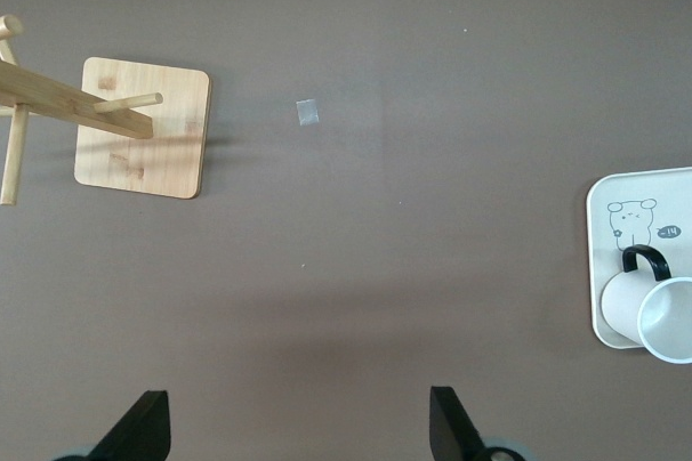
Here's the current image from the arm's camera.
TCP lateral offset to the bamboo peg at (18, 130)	left 9.1 in
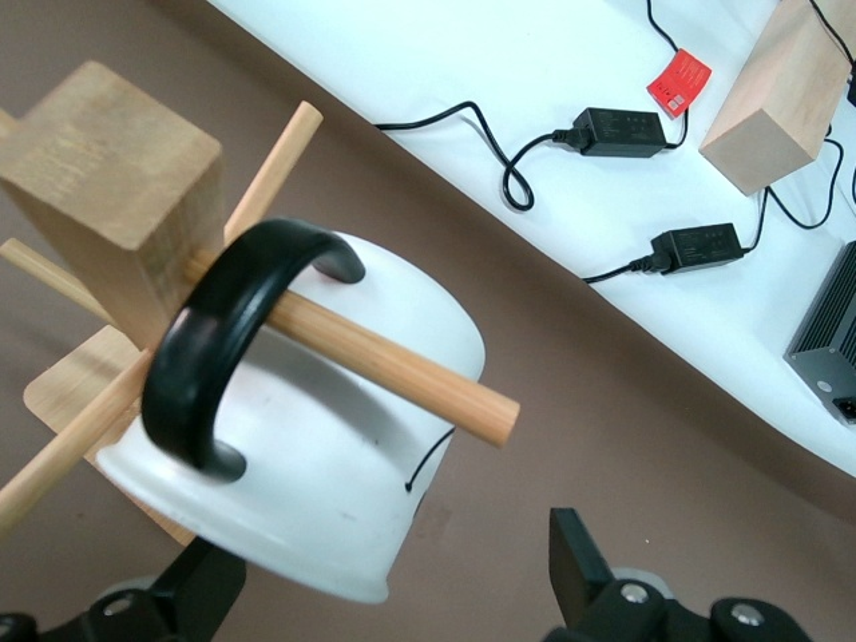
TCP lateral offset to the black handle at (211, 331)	left 1.2 in
